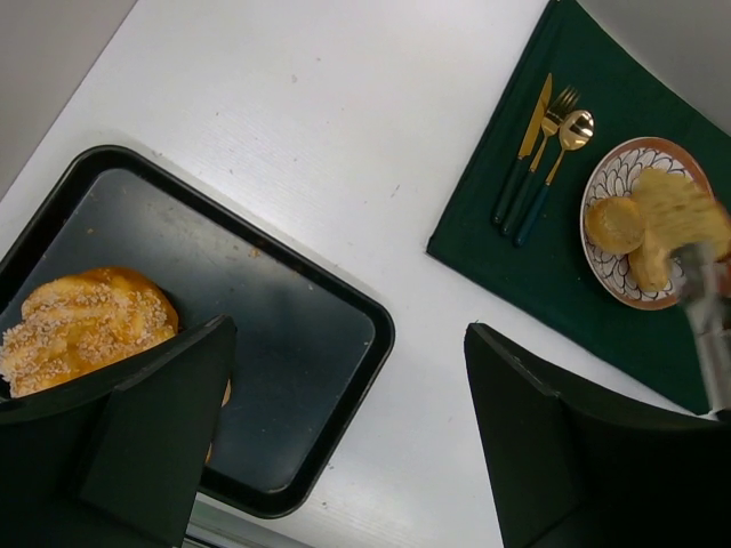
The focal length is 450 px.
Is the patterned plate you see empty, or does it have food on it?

It has food on it.

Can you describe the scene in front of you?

A white table holds a dark baking tray with seeded bread on it, next to a green cloth or mat set with a knife, fork, spoon and a patterned plate of food. A blurry utensil is over the plate, and two dark gripper fingers reach in from the bottom of the view.

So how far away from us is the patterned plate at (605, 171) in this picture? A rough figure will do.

Around 53 centimetres

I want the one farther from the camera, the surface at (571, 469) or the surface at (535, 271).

The surface at (535, 271)

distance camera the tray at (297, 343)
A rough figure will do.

Around 46 centimetres

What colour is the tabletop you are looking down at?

The tabletop is white.

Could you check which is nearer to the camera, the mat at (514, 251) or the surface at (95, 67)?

The surface at (95, 67)

